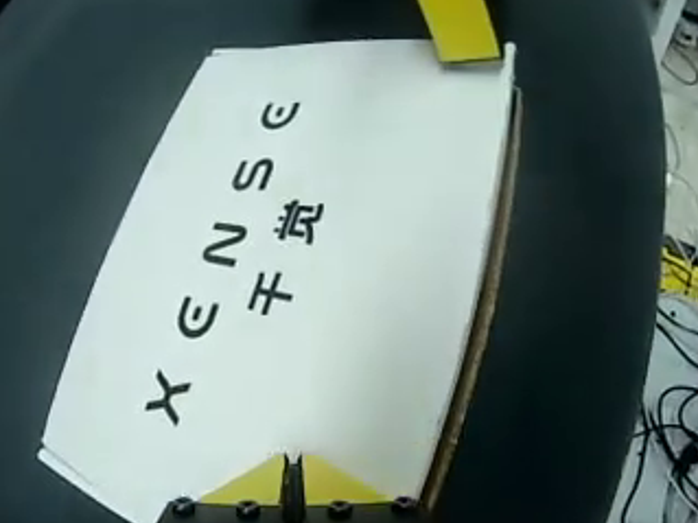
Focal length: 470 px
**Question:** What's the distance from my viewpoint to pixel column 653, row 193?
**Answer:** Its depth is about 7.1 in.

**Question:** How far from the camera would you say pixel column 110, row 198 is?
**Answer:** The camera is 9.5 in from pixel column 110, row 198.

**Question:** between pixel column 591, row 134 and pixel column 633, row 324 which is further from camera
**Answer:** Pixel column 591, row 134, it's more distant.

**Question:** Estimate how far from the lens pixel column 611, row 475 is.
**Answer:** Maybe 5.7 in.

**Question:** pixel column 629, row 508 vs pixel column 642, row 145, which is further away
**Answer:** The farther one is pixel column 629, row 508.

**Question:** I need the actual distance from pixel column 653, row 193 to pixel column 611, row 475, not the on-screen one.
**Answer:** My estimate is 4.9 in.

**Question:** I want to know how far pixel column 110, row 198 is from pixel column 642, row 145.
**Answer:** It comes to 11.3 in.

